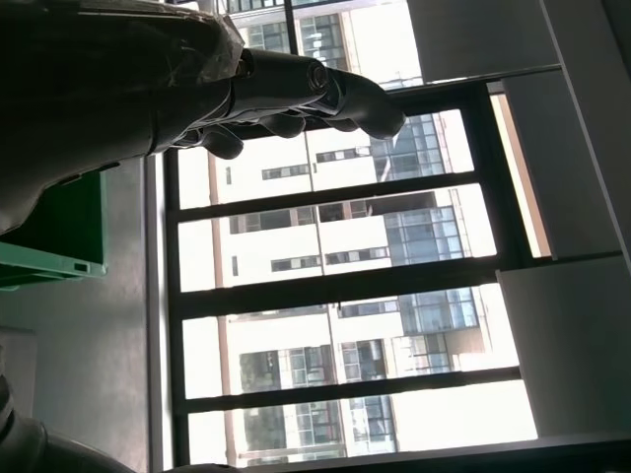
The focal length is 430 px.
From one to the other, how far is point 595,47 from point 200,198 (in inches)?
104.79

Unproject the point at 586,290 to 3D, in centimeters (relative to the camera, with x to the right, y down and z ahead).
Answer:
(152.2, 30.5, 251.6)

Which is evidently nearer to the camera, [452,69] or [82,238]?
[82,238]

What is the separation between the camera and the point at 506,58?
2898 millimetres

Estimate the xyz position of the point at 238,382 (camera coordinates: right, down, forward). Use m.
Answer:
(-0.495, 0.927, 2.663)

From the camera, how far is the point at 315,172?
2935 mm

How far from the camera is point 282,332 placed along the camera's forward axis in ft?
8.927

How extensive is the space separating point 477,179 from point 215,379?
213.2 centimetres

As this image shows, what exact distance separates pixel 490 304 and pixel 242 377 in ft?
5.267

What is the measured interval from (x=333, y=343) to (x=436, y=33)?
219.5 cm

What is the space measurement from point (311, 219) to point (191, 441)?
1.592 metres

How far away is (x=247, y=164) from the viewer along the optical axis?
2.953 meters

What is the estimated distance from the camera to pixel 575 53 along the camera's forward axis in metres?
2.758

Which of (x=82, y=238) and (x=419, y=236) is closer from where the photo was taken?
(x=82, y=238)

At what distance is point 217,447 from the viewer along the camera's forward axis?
2.557 metres

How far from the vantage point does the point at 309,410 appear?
2.616 meters

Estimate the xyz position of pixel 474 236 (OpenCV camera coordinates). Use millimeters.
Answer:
(1006, -3, 2799)

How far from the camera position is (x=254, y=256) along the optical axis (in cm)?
282.0

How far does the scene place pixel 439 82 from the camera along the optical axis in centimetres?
290.8

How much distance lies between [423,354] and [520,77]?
191.5 cm
